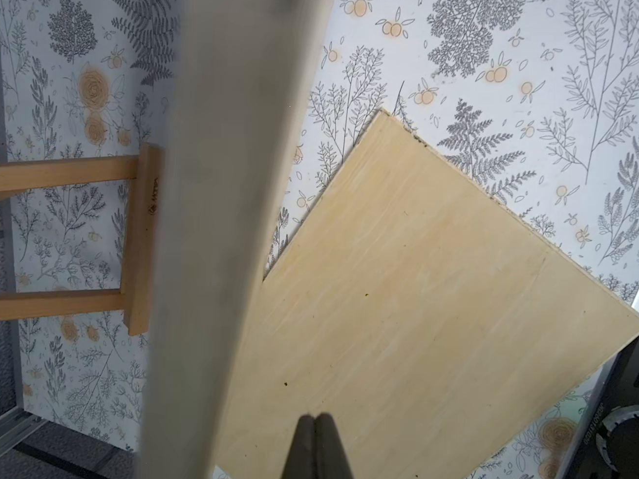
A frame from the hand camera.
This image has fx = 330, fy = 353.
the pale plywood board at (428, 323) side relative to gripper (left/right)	Right.
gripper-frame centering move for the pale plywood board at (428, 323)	12 centimetres right; 13 centimetres down.
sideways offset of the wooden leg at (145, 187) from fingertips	16 centimetres left.
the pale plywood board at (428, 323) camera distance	33 centimetres.
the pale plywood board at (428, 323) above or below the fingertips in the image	Above.
